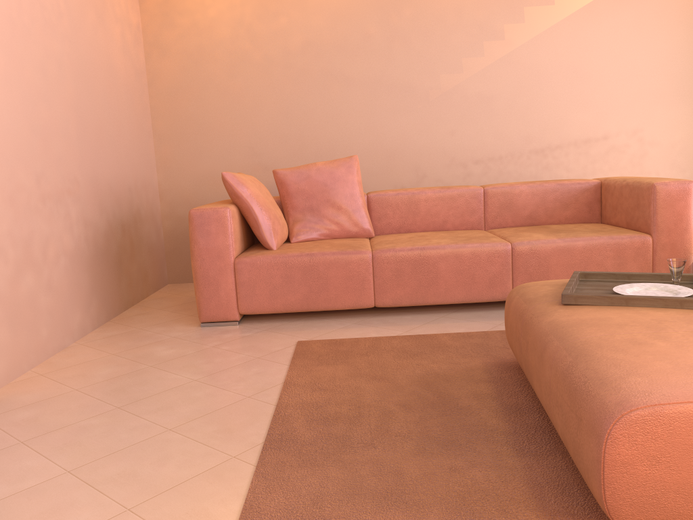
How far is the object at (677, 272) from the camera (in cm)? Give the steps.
Edge pixels: (676, 258), (676, 284)
Actual size ≈ 9.0 cm
Size in pixels = 284 − 258 = 26 px
Focal length ≈ 600 px
Distance from the camera = focal length × actual size / size in pixels = 600 × 9.0 / 26 = 207.7 cm
